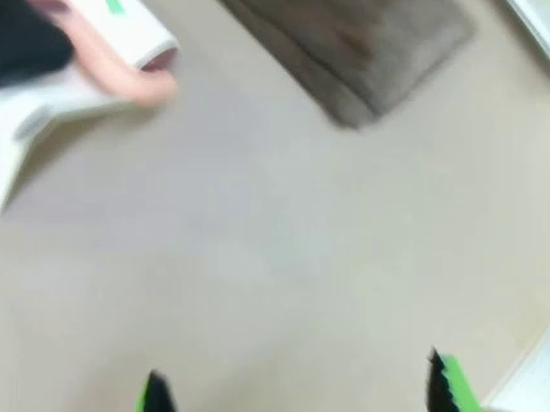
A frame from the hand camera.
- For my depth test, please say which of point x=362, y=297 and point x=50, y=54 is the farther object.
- Point x=362, y=297.
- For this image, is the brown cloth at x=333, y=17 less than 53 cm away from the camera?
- Yes.
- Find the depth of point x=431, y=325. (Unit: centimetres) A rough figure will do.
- 33 cm.
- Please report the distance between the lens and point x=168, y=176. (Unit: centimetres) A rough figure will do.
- 29 cm.
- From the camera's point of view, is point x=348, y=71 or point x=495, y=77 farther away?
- Point x=495, y=77.
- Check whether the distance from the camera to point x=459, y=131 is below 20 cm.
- No.
